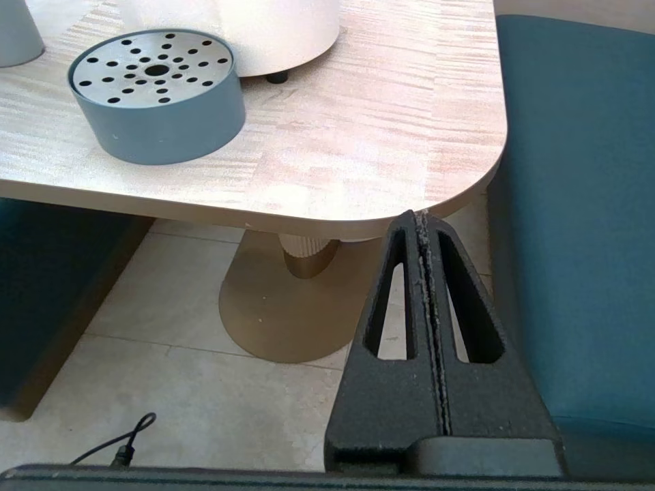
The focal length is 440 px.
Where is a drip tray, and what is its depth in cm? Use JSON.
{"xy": [157, 95], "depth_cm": 31.2}
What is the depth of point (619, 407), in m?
0.519
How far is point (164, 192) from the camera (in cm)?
32.3
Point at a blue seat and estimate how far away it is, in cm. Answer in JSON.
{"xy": [621, 239], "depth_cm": 67.5}
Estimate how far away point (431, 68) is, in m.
0.451
